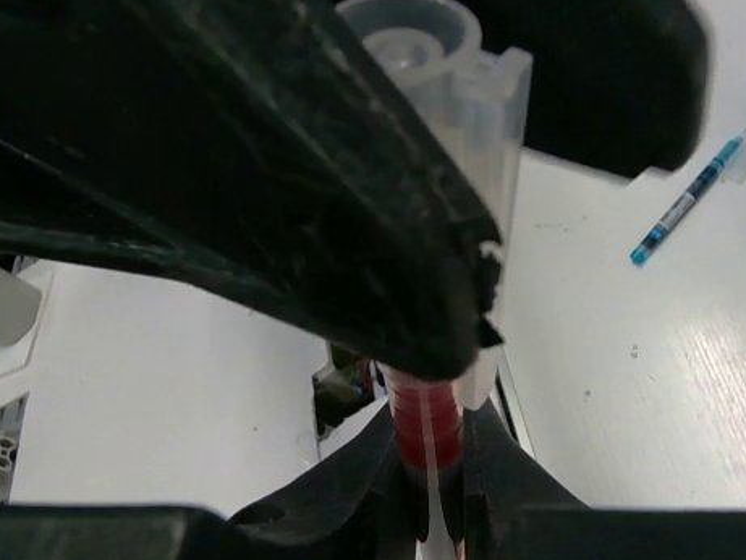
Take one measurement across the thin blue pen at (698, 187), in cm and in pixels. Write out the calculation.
Actual size: about 12.1 cm
Opposite edges: (633, 263), (743, 135)
Size in the image = sqrt((743 - 633)^2 + (263 - 135)^2) = 169 px
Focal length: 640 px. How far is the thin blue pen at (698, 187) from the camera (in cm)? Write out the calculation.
Depth = focal length * actual size / size in the image = 640 * 12.1 / 169 = 45.8 cm
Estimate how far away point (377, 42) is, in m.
0.071
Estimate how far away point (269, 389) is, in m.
0.533
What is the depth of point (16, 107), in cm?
6.3
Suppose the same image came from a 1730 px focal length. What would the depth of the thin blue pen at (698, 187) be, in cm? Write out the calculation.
Depth = focal length * actual size / size in the image = 1730 * 12.1 / 169 = 123.9 cm
